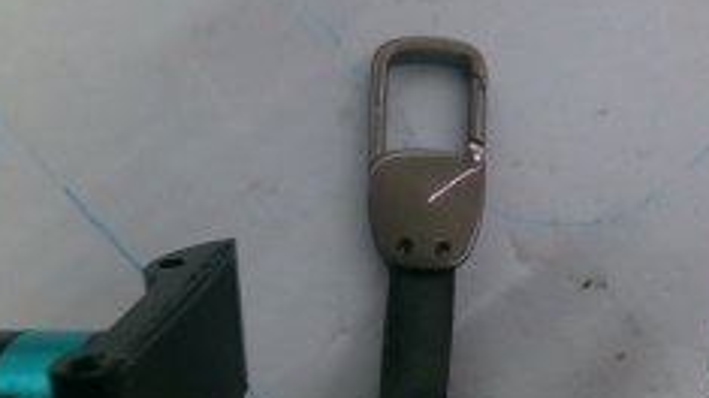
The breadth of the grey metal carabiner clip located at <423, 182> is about 0.8in.
